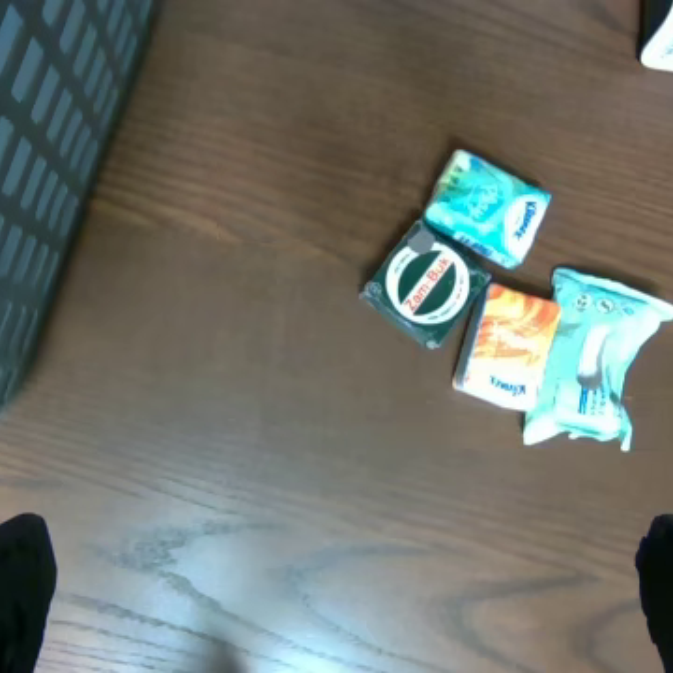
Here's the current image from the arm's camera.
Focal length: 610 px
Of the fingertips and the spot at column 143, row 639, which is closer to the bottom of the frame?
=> the spot at column 143, row 639
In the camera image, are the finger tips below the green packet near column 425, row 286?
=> yes
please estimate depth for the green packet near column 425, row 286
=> 40.3 centimeters
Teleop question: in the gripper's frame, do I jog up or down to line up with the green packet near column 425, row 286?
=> down
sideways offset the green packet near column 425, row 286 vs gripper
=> right by 5.6 centimeters
